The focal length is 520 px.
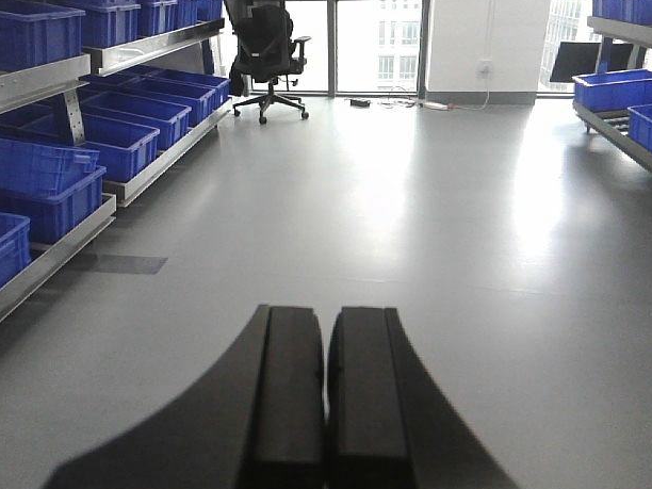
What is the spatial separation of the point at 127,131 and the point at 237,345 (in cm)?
258.9

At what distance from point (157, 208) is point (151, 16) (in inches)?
37.14

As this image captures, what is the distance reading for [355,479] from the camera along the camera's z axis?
7.9 centimetres

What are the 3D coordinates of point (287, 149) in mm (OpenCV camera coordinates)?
(-240, -583, 3226)

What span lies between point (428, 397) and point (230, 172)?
2892mm

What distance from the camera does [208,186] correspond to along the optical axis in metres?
2.707

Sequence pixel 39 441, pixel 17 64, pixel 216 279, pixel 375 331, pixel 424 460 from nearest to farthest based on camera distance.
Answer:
pixel 424 460, pixel 375 331, pixel 39 441, pixel 17 64, pixel 216 279

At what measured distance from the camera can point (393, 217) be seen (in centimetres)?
240.5

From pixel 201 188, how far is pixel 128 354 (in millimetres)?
1287

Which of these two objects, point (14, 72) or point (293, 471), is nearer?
point (293, 471)

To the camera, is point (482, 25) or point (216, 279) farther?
point (482, 25)

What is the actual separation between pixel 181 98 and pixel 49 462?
224.1 centimetres

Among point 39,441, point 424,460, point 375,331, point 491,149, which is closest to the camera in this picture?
point 424,460

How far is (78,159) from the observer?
187.1cm

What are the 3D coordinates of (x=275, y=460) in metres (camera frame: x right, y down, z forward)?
(-0.007, 0.032, 0.079)

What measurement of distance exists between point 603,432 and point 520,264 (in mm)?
795

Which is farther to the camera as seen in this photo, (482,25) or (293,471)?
(482,25)

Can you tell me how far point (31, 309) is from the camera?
5.671 feet

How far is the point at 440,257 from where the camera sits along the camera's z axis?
2112mm

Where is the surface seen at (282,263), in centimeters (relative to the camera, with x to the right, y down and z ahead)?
(-16.7, 7.4, 203.6)

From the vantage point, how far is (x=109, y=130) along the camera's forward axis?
7.994ft

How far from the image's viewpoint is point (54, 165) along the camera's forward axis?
177.1 cm

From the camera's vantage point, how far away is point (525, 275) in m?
2.004
